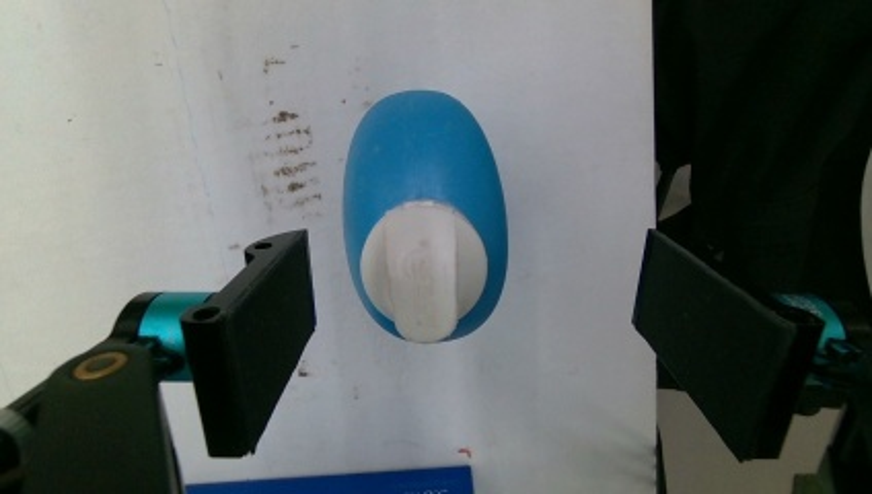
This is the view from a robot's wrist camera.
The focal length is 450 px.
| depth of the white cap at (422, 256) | 11 cm |
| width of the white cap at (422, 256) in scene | 3 cm |
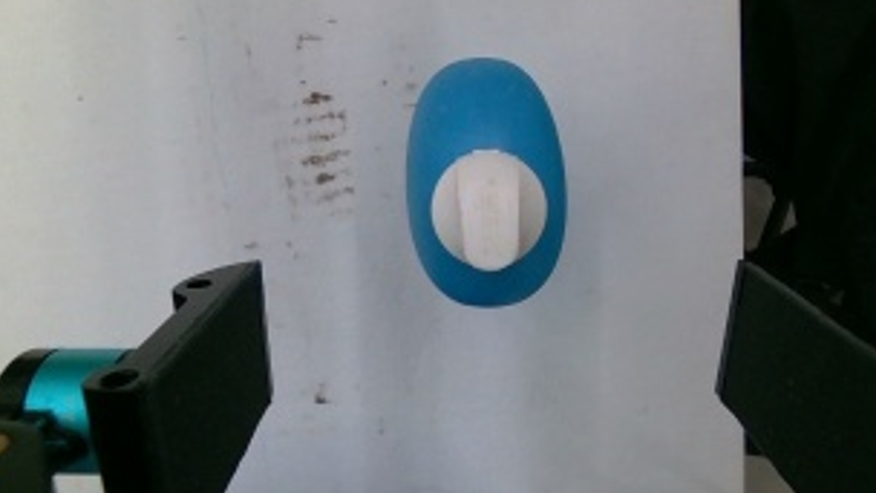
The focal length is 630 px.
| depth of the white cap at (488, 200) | 17 cm |
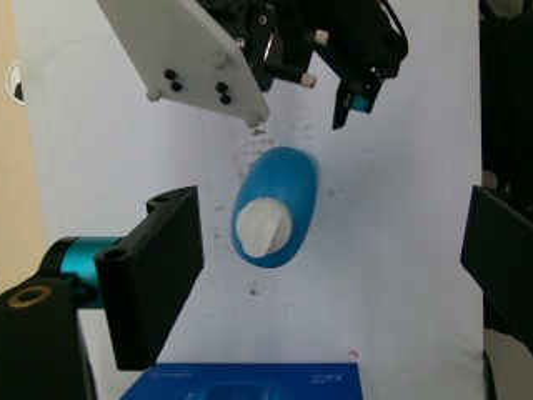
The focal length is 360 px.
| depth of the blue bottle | 22 cm |
